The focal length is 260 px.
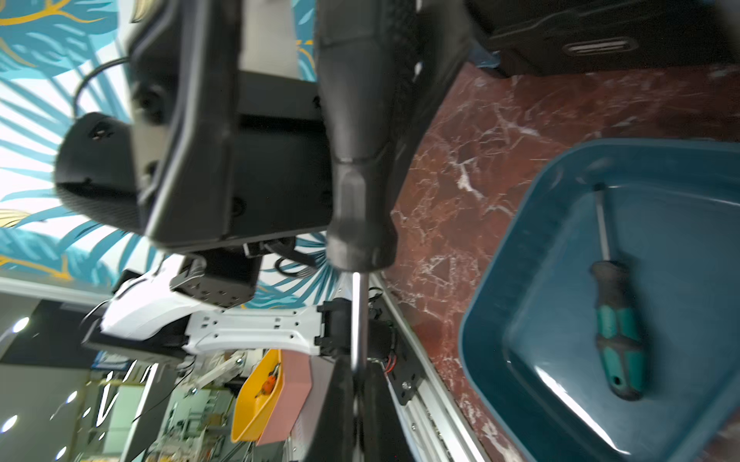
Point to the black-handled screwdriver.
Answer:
(362,192)

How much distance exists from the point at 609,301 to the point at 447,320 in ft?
0.68

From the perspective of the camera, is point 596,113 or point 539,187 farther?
point 596,113

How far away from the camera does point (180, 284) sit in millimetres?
226

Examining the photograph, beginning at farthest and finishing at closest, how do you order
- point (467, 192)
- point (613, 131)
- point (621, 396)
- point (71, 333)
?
point (71, 333) > point (467, 192) > point (613, 131) > point (621, 396)

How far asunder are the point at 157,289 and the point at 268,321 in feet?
0.56

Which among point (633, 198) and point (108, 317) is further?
point (108, 317)

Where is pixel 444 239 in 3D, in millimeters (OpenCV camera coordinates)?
(140, 19, 447)

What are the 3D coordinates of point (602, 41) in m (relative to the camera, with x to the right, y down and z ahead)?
(0.225, -0.163, 0.244)

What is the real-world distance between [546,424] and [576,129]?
29.6 centimetres

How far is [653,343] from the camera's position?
0.679 feet

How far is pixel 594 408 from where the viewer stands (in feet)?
0.74

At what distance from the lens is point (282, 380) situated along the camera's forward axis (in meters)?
0.69

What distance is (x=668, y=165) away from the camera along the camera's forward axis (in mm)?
207

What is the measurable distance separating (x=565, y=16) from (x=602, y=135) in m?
0.12

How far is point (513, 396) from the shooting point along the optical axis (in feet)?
0.83

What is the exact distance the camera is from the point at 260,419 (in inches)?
28.00

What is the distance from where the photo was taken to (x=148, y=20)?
0.211ft
